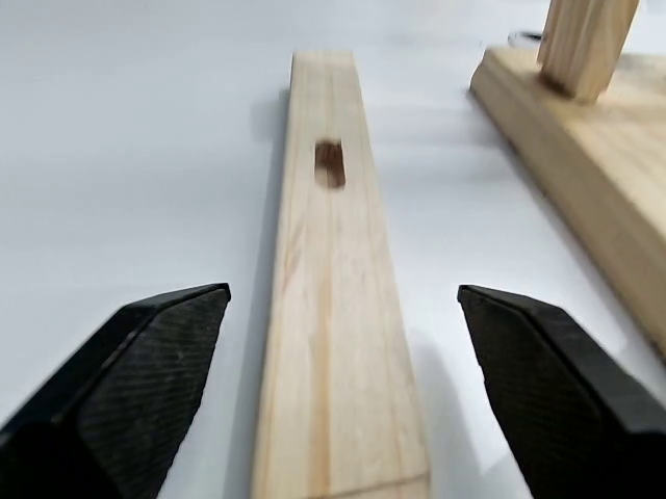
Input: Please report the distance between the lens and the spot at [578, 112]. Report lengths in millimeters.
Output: 156 millimeters.
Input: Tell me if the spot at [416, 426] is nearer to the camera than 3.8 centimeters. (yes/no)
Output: No.
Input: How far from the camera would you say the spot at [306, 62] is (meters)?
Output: 0.175 meters.
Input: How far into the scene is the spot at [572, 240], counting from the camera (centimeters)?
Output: 13.6 centimeters.
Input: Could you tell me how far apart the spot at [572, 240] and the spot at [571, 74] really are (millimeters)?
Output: 94 millimeters.
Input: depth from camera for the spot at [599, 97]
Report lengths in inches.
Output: 6.6 inches.
